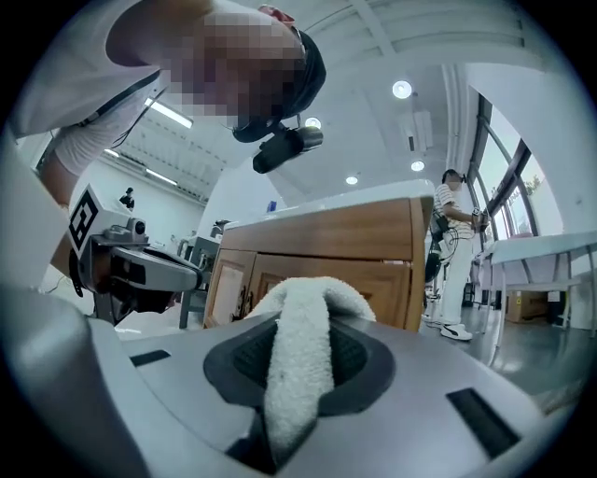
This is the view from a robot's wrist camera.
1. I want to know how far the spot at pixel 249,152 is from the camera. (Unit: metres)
roughly 2.55 metres
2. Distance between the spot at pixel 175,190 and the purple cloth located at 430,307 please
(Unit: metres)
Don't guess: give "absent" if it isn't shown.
absent
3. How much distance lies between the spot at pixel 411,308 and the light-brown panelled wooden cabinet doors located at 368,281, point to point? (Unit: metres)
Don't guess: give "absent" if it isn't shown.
roughly 0.05 metres
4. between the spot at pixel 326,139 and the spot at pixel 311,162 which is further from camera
the spot at pixel 311,162
